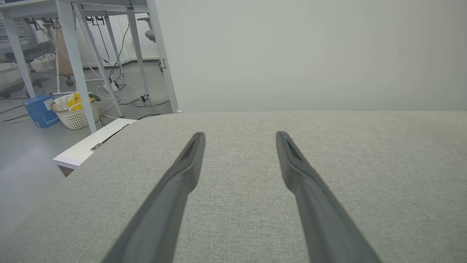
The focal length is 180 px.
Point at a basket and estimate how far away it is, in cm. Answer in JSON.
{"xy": [73, 119], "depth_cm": 122.3}
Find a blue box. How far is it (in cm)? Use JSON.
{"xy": [44, 117], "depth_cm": 126.1}
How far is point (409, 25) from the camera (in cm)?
51.6
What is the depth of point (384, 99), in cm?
64.1
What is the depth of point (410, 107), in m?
0.642
